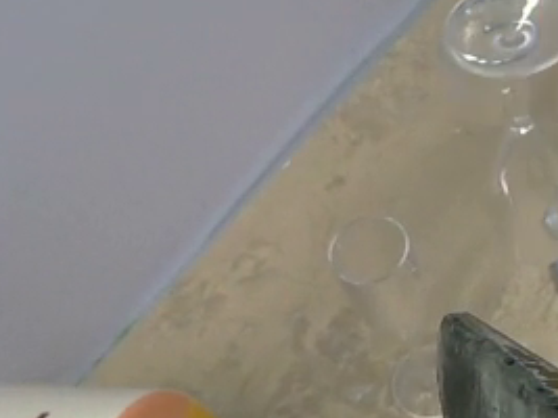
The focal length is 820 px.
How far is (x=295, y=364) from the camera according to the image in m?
0.747

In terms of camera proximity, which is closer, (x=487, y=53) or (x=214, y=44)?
(x=487, y=53)

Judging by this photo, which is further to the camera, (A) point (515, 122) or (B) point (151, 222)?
(B) point (151, 222)

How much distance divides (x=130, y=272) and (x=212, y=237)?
3.79 inches

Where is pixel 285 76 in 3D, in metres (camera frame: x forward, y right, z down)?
(0.892, 0.006, -0.146)

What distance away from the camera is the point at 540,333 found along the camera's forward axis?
68.9cm

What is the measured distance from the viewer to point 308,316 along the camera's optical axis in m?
0.774

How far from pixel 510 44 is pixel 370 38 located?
1.796 feet

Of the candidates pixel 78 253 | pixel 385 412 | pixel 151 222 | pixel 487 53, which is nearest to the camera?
pixel 487 53

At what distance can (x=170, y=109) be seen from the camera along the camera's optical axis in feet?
2.604

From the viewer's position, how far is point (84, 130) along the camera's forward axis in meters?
0.731

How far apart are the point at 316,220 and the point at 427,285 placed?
144 mm

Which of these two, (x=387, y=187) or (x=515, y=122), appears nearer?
(x=515, y=122)

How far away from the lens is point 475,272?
74.4 centimetres

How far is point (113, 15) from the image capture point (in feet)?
2.326

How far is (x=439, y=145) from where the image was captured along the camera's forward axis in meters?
0.845

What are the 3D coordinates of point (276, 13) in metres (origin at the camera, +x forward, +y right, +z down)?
(0.848, -0.003, -0.204)

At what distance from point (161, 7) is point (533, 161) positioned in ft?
1.245

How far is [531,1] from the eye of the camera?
1.439 ft

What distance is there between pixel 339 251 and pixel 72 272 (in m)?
0.332

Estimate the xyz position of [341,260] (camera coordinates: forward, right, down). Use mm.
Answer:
(551, 42, 34)

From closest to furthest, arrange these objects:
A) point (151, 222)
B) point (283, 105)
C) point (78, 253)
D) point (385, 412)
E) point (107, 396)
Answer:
point (107, 396), point (385, 412), point (78, 253), point (151, 222), point (283, 105)

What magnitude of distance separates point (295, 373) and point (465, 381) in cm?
62.2
